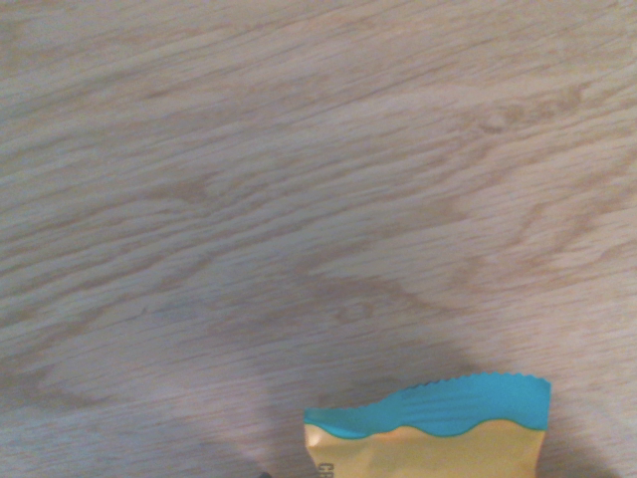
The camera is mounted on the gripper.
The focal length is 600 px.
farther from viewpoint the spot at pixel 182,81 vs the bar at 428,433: the spot at pixel 182,81
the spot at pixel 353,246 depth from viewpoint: 15.1cm
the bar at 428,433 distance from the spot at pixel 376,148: 6.9cm
